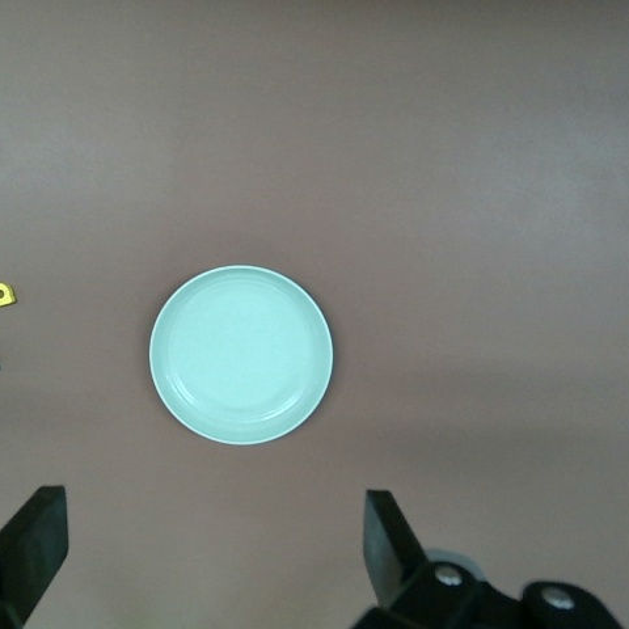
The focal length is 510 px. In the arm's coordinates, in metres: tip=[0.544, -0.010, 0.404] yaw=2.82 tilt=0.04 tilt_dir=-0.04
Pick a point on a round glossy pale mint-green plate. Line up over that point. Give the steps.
Round glossy pale mint-green plate: at (240, 337)
Going straight down, the gripper lands at: (253, 324)
Offset right in the image ≈ -0.015 m
Offset up in the image ≈ -0.015 m
Image right, in the arm's axes = (cos(yaw), sin(yaw)) = (cos(2.82), sin(2.82)) = (-0.949, 0.316)
Image up, in the arm's axes = (-sin(yaw), cos(yaw)) = (-0.316, -0.949)
Move = offset right × image right + offset up × image up = -0.015 × (-0.949, 0.316) + (-0.015) × (-0.316, -0.949) = (0.019, 0.009) m
Target = tip + move = (0.544, -0.010) + (0.019, 0.009) = (0.563, -0.001) m
Distance to move = √(0.019² + 0.009²) = 0.021 m
Lined up before the move (within 0.02 m)? 0.021 ≥ 0.02, so no
